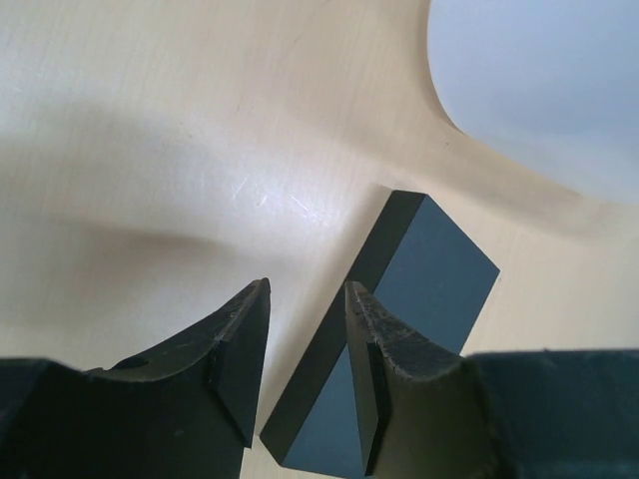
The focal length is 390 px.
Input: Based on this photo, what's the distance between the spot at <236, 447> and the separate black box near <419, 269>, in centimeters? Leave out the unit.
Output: 15.1
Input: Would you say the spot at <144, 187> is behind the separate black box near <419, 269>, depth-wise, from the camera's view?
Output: Nope
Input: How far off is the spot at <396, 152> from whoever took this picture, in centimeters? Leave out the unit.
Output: 22.5
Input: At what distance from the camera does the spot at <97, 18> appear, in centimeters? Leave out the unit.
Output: 13.5
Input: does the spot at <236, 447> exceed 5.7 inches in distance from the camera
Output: Nope
